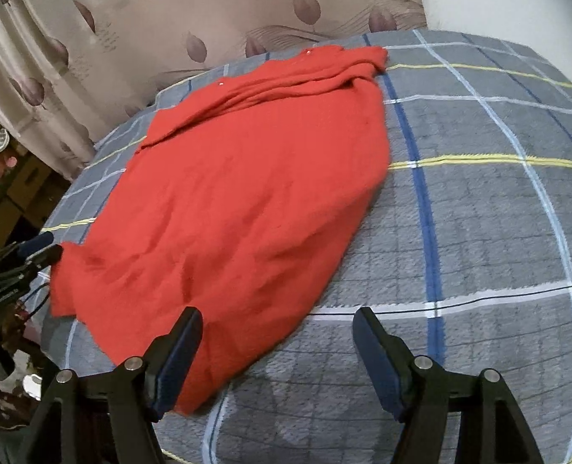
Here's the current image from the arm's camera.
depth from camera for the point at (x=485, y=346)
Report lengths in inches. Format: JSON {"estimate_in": 3.4}
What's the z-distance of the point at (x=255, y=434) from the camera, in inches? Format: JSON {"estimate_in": 3.9}
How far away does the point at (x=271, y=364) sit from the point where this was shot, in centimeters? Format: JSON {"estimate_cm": 12.1}
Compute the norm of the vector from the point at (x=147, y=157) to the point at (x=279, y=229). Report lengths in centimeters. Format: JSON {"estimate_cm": 30.0}
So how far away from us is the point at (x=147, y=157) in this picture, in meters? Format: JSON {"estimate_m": 0.344}
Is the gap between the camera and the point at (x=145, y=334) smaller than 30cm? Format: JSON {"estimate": true}
